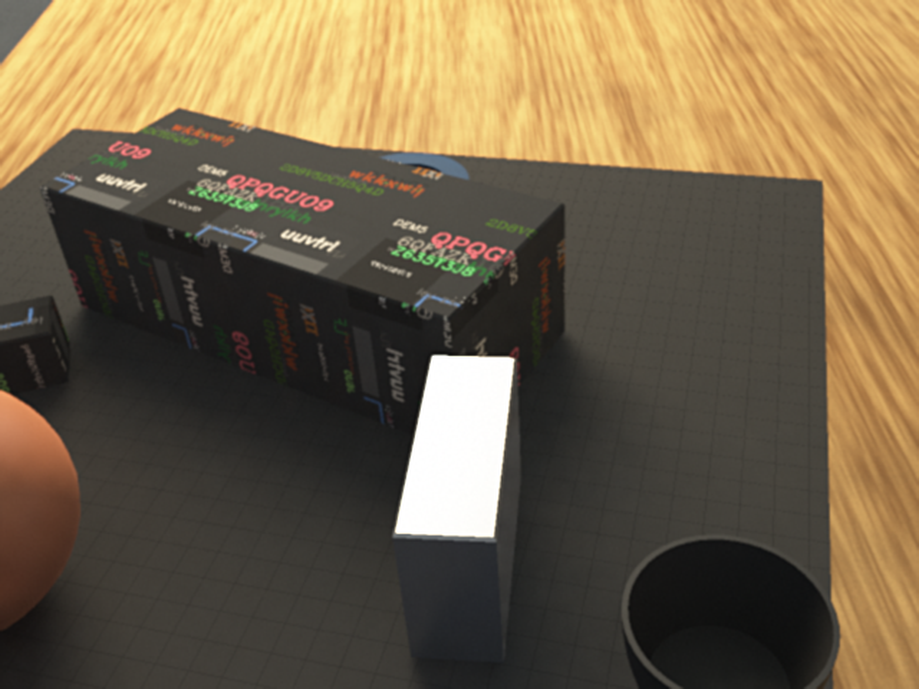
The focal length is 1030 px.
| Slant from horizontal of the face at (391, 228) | 0° |
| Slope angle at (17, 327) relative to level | 0° |
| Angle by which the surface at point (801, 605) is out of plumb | 9° |
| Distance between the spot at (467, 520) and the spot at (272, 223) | 13.6 cm |
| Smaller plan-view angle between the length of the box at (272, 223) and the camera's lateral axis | 32° |
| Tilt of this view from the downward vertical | 52° |
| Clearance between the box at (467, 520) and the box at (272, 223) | 0.8 cm |
